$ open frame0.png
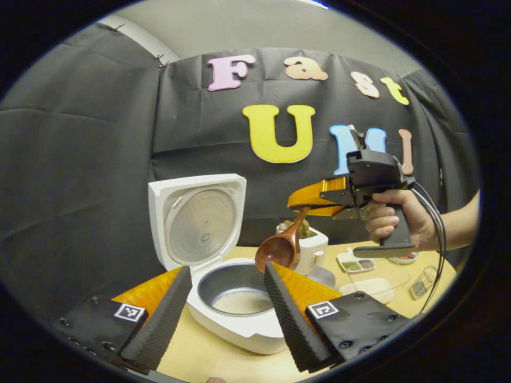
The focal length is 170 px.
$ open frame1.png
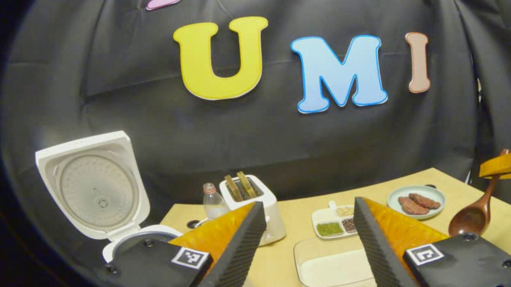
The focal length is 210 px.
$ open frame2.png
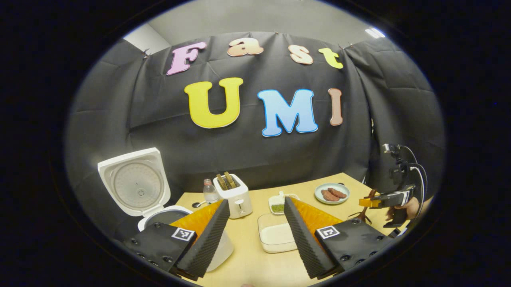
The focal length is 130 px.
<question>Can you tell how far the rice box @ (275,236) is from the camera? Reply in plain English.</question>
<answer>Roughly 36.6 cm.</answer>
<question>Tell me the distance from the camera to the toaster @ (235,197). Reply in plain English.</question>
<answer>Its depth is about 50.4 cm.</answer>
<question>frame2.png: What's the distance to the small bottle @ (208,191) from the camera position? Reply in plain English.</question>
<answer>It's about 53.6 cm away.</answer>
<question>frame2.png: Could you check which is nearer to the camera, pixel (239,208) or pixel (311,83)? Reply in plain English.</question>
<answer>Pixel (239,208) is closest.</answer>
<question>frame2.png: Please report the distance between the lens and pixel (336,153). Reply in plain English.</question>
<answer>Its depth is about 84.0 cm.</answer>
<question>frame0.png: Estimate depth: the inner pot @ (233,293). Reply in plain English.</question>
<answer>That's 44.7 cm.</answer>
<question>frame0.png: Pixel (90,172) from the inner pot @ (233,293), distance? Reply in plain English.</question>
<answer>72.7 cm</answer>
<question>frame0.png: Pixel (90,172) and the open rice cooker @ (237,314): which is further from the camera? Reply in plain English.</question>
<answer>Pixel (90,172) is farther.</answer>
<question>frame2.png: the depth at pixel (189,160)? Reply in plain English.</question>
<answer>The camera is 73.7 cm from pixel (189,160).</answer>
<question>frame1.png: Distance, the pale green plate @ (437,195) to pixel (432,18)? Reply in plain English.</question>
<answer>Looks like 95.2 cm.</answer>
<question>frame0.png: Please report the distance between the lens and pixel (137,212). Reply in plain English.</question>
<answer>65.9 cm.</answer>
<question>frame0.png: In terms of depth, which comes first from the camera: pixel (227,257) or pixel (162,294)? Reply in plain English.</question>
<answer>Pixel (162,294) is nearer the lens.</answer>
